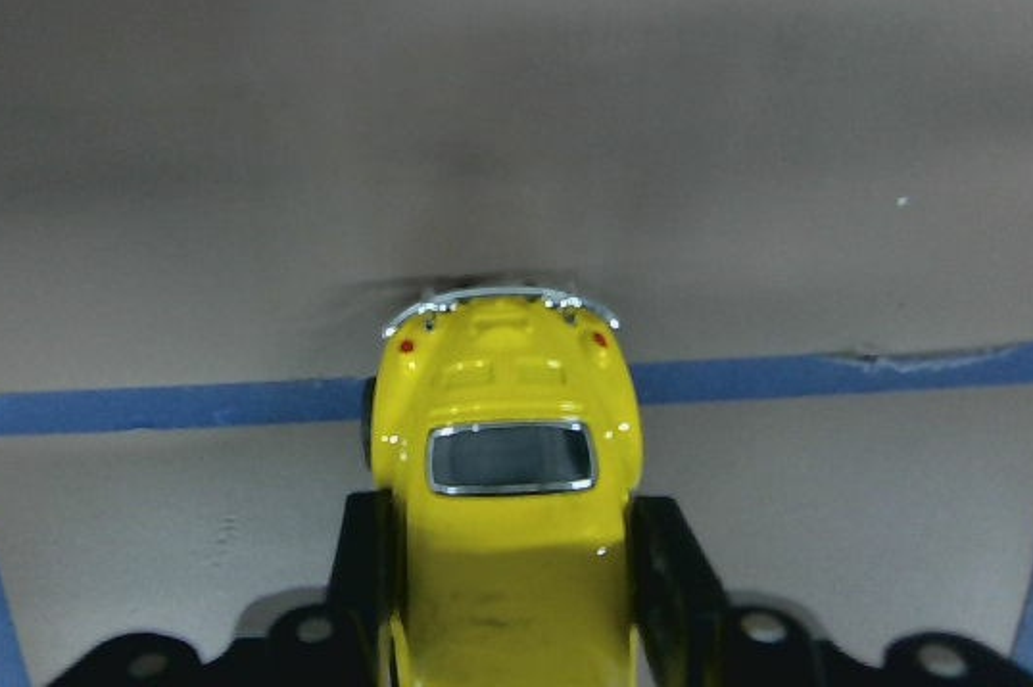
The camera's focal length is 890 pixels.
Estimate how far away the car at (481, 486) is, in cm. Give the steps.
Real span ≈ 4.3 cm
Edge pixels: (377, 486), (636, 486)
Span in the image = 636 - 377 = 259 px
Depth = focal length * real span / span in the image = 890 * 4.3 / 259 = 14.8 cm
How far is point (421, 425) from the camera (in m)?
0.144
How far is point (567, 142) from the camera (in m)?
0.168
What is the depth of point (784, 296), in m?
0.180
